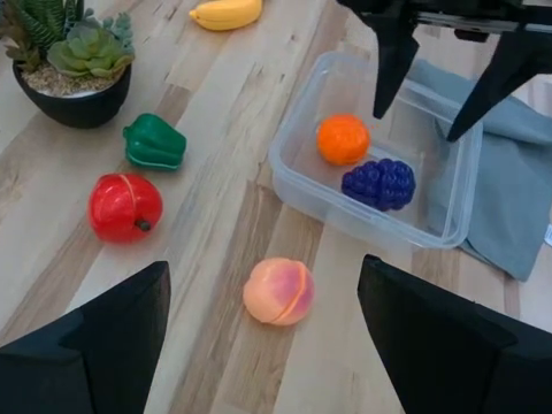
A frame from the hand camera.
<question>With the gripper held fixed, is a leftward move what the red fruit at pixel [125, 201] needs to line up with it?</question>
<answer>no</answer>
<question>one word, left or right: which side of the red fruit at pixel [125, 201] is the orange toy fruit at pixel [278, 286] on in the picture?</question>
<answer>right</answer>
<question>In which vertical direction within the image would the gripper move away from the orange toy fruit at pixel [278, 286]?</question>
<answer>up</answer>
